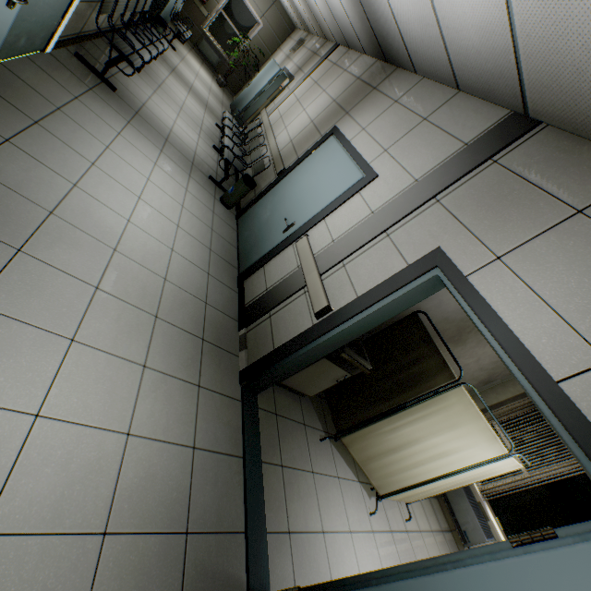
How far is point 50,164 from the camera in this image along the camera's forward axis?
101 inches

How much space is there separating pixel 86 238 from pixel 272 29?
12.4 m

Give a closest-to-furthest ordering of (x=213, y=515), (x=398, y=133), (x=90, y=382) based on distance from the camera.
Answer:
1. (x=90, y=382)
2. (x=213, y=515)
3. (x=398, y=133)

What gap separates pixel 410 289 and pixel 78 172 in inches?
125

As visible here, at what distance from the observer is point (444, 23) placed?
101 inches

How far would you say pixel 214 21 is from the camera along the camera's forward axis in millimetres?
10453

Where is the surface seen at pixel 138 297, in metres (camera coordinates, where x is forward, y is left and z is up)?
(2.53, 1.35, -0.02)

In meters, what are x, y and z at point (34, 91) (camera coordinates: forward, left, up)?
(2.91, 2.57, 2.01)

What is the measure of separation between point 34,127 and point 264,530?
3.93 meters

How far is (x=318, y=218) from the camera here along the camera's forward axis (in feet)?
11.6

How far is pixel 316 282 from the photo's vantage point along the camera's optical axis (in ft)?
9.68

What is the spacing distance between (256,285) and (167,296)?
1.17 metres

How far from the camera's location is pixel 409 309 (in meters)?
3.72

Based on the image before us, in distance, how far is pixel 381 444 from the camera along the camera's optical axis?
3457 mm

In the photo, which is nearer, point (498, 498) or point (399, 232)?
point (399, 232)

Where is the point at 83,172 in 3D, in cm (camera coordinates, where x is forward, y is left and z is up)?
(284, 204, 119)

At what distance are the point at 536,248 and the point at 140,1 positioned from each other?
23.6ft

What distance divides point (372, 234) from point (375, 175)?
0.85 m

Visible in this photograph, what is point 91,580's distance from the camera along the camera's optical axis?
1396 mm

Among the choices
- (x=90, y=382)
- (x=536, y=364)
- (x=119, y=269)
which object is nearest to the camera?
(x=536, y=364)

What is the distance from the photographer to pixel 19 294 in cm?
182

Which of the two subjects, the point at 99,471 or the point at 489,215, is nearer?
the point at 99,471

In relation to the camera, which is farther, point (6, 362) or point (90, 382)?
point (90, 382)
